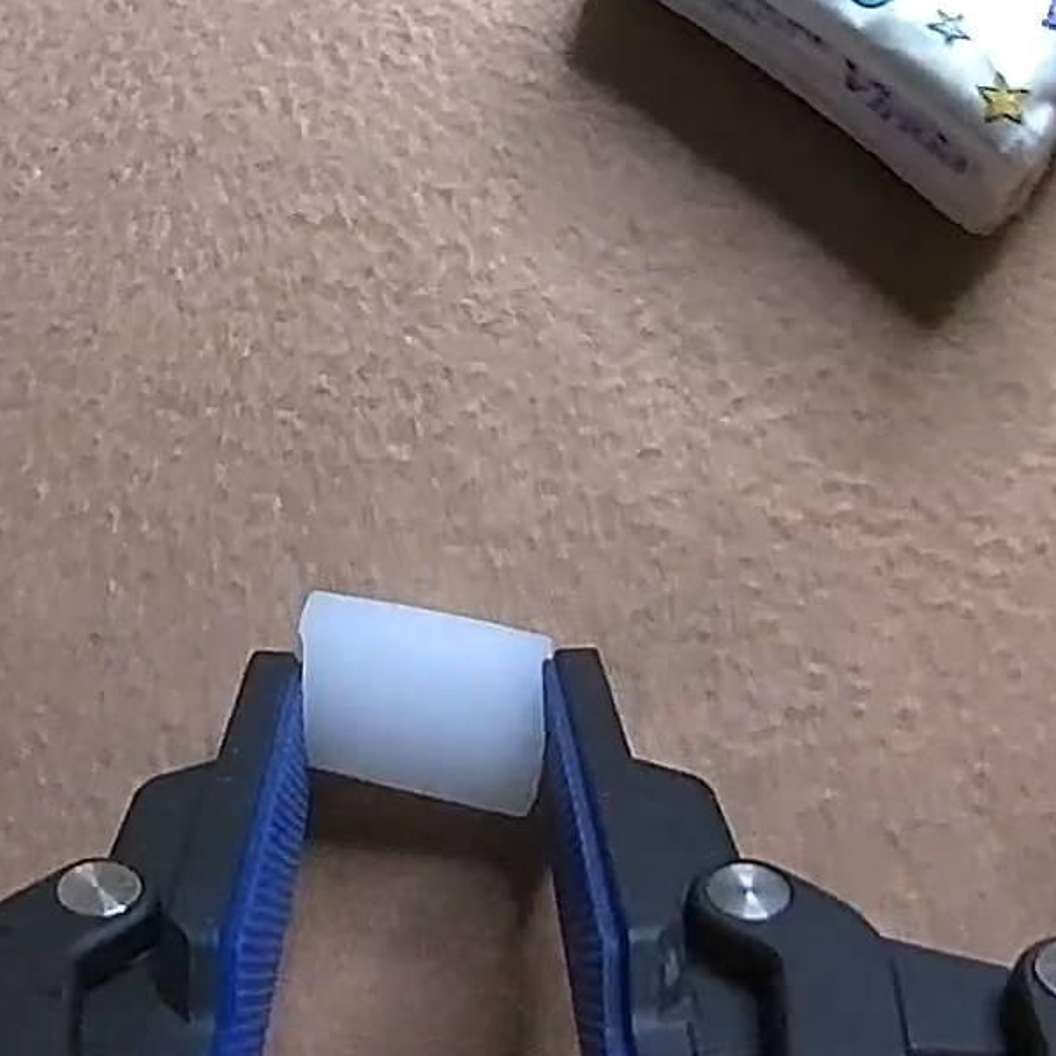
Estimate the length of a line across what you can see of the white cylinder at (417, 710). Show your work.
Real size: about 2.2 cm
Edges: (400, 793), (438, 610)
Size in the image = sqrt((438 - 400)^2 + (793 - 610)^2) = 187 px
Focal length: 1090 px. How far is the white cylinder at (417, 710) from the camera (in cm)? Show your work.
Distance from the camera = focal length * real size / size in the image = 1090 * 2.2 / 187 = 12.8 cm
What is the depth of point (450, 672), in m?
0.12
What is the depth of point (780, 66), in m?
0.14
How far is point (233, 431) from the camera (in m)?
0.15
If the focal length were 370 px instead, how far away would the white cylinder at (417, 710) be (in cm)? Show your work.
Distance from the camera = focal length * real size / size in the image = 370 * 2.2 / 187 = 4.4 cm
